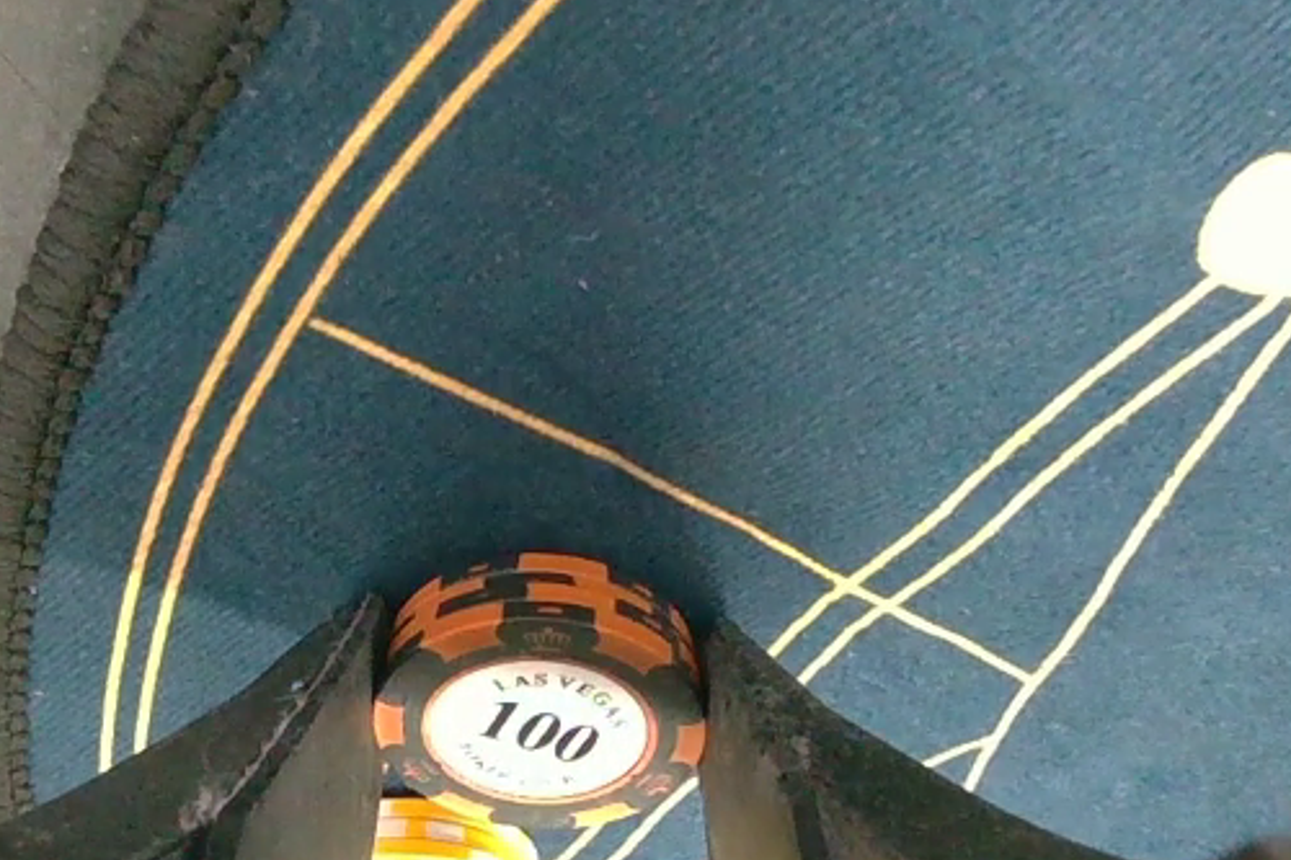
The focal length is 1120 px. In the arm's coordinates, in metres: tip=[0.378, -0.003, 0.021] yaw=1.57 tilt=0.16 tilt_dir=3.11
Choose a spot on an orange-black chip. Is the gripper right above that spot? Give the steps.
Orange-black chip: at (538, 726)
Where the gripper would land: (537, 623)
Gap right in the picture ≈ 0.001 m
Gap up in the picture ≈ 0.004 m
Picture right, in the arm's axes = (cos(yaw), sin(yaw)) = (cos(1.57), sin(1.57)) = (0.001, 1.000)
Picture up, in the arm's axes = (-sin(yaw), cos(yaw)) = (-1.000, 0.001)
Move = gap right × picture right + gap up × picture up = 0.001 × (0.001, 1.000) + 0.004 × (-1.000, 0.001) = (-0.004, 0.001) m
New position = tip + move = (0.378, -0.003) + (-0.004, 0.001) = (0.374, -0.002) m
Distance to move = √((-0.004)² + 0.001²) = 0.004 m
Lined up (within 0.02 m)? 0.004 < 0.02, so yes
